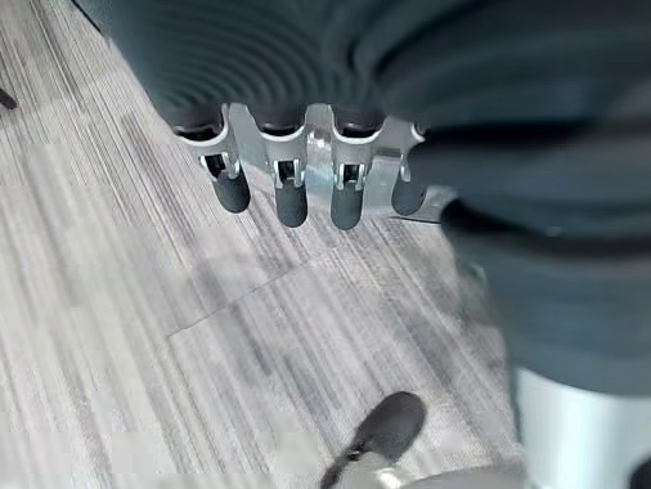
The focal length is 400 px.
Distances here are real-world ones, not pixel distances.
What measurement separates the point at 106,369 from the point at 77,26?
70.2 centimetres

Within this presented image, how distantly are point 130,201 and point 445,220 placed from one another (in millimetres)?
713

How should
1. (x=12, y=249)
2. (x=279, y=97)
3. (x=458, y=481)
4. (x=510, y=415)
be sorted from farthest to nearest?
(x=12, y=249) → (x=510, y=415) → (x=458, y=481) → (x=279, y=97)

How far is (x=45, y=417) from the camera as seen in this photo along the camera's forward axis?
584mm

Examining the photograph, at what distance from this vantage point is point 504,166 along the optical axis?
5.7 centimetres

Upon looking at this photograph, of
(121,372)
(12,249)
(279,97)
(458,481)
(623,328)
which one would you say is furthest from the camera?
(12,249)

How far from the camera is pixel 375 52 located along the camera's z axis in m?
0.063

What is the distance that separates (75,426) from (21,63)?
28.52 inches

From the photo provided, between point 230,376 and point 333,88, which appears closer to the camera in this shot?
point 333,88

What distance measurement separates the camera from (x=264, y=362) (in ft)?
1.861

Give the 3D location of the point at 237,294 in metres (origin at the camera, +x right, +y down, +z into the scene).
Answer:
(-0.134, 0.076, 0.609)

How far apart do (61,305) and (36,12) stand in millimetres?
661

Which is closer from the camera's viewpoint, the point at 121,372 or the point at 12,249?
the point at 121,372

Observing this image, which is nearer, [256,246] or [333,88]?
[333,88]

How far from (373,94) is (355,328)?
1.685 feet

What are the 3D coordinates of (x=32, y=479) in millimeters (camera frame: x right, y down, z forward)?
(-417, 335, 556)

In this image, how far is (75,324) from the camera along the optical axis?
2.063 ft

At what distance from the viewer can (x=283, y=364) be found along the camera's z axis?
1.843 feet

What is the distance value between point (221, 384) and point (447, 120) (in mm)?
574

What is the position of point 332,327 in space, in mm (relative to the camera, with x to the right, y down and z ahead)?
(11, 120, 569)

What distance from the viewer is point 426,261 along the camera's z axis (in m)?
0.587

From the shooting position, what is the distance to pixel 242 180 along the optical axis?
0.169m

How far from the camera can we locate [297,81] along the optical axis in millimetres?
77
